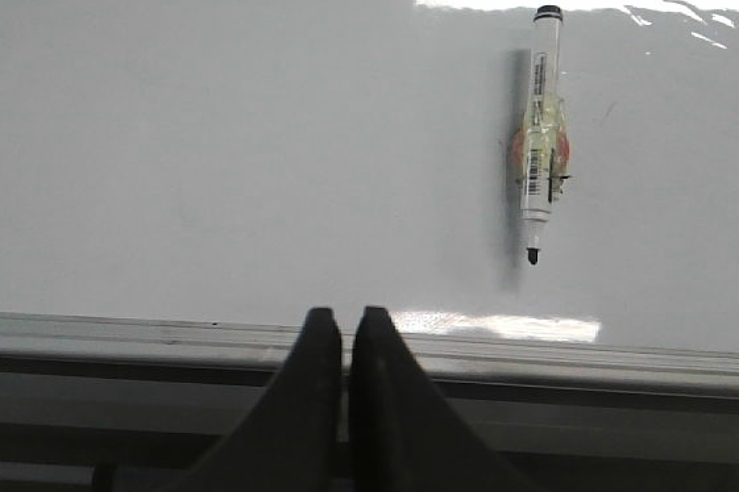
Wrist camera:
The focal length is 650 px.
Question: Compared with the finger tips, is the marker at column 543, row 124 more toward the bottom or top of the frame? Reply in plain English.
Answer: The marker at column 543, row 124 is nearer the top of the frame than the finger tips.

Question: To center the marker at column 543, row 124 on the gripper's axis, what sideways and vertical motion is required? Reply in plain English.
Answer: It's 10.1 centimetres right and 2.2 centimetres down in the gripper's frame.

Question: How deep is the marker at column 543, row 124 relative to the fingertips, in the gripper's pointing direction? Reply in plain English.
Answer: Around 21.6 centimetres forward.

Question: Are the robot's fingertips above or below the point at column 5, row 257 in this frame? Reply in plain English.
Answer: The robot's fingertips appear below the point at column 5, row 257 in the frame.

